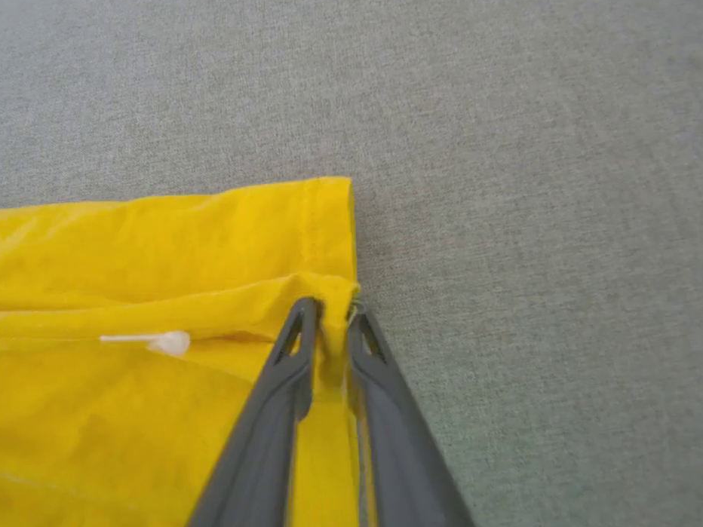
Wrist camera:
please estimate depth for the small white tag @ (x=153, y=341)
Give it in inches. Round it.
Roughly 5in.
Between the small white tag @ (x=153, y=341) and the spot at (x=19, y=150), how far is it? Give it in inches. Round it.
Roughly 6in.
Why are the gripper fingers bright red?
They aren't red, they're dark grey.
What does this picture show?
A gripper with two dark fingers is pinching the edge of a folded yellow cloth on a plain grey surface.
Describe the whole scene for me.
A yellow piece of fabric lies folded on a grey, fabric-textured surface, filling the lower left of the view. Two dark gripper fingers come in from the bottom and hold a fold near the cloth's right edge. A small white piece with a thin stem and a rounded end sits on the cloth to the left of the fingers.
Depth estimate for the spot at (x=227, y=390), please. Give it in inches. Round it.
Roughly 5in.
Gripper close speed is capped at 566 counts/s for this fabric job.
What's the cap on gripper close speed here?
It's capped at 566 counts/s.
